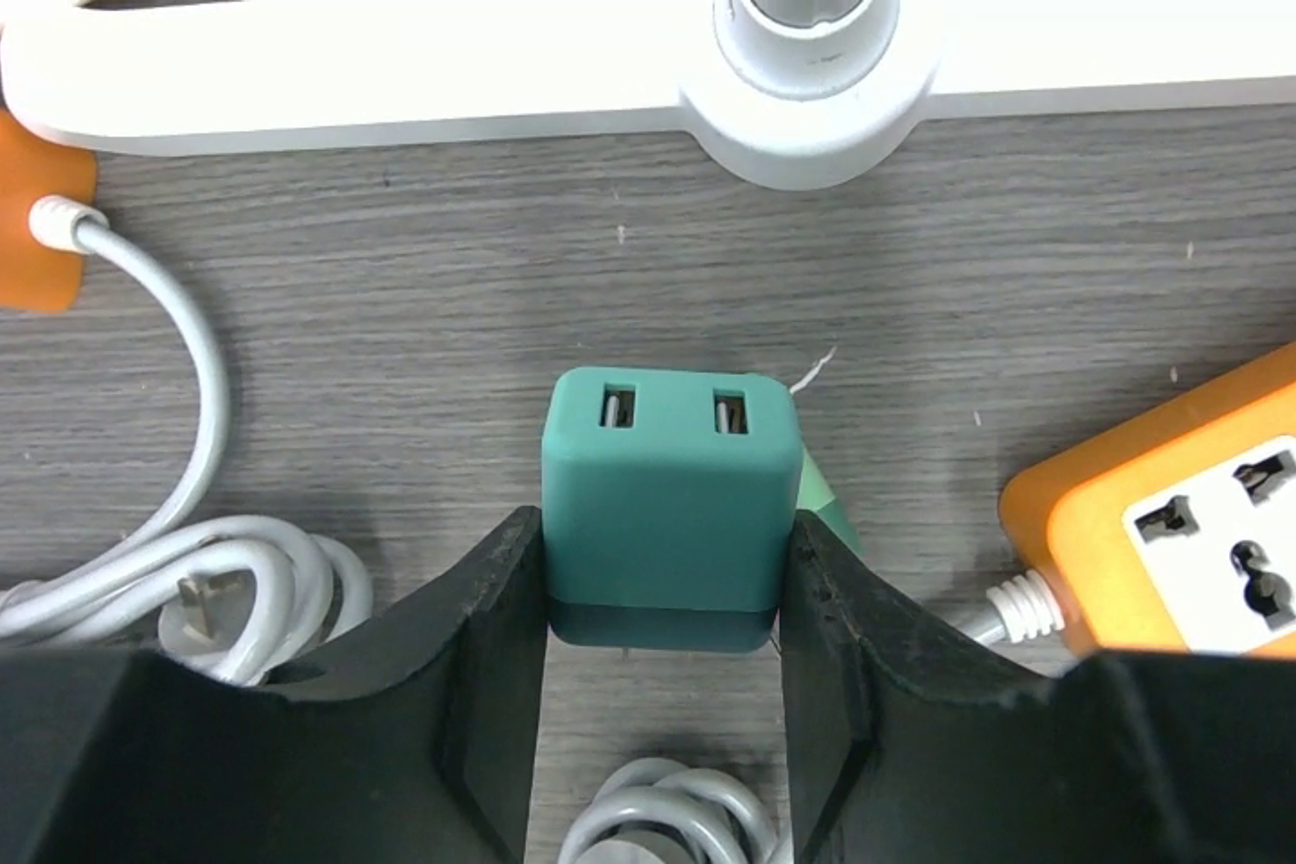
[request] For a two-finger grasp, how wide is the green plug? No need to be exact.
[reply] About 0.04 meters
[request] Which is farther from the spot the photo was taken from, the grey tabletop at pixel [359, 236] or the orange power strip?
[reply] The grey tabletop
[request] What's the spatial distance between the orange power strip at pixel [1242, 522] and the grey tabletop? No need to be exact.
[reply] About 0.21 meters
